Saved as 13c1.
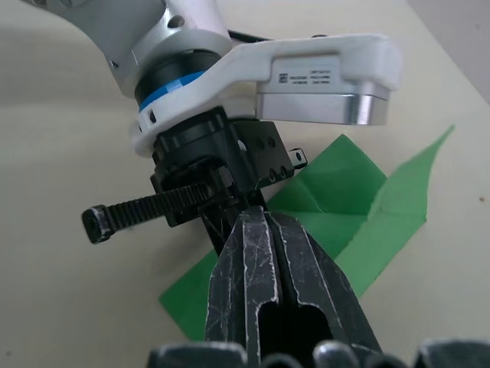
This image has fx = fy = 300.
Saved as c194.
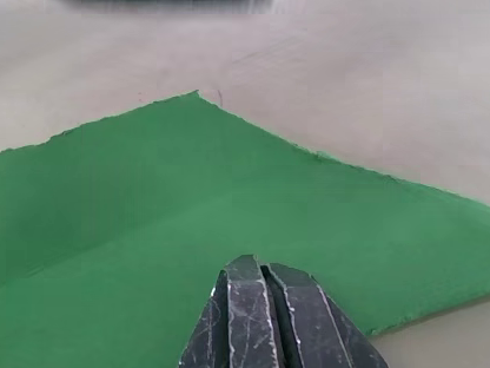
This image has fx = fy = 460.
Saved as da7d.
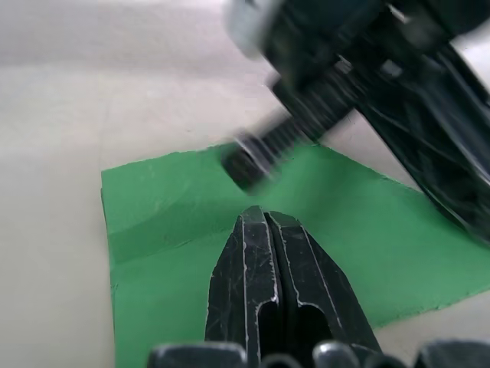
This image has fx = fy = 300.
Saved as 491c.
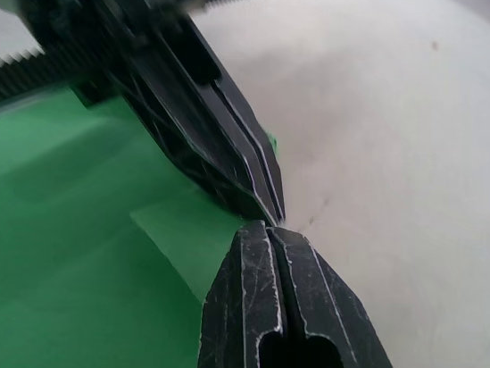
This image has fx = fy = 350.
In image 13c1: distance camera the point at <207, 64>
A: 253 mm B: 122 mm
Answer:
B
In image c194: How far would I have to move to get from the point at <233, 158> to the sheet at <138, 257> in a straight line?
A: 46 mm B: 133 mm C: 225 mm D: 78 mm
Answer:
A
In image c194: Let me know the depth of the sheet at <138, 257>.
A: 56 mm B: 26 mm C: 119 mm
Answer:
C
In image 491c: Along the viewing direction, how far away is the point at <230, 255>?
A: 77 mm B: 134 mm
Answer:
A
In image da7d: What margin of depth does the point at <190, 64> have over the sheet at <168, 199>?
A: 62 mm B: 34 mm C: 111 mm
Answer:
A
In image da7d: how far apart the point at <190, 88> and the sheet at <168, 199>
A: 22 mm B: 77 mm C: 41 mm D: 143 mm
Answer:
B
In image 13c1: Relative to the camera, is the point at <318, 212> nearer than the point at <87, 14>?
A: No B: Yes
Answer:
A
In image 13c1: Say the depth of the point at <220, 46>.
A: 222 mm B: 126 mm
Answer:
B
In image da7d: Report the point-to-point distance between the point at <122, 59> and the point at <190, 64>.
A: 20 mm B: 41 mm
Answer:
B
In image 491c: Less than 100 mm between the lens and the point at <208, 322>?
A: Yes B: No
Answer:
A
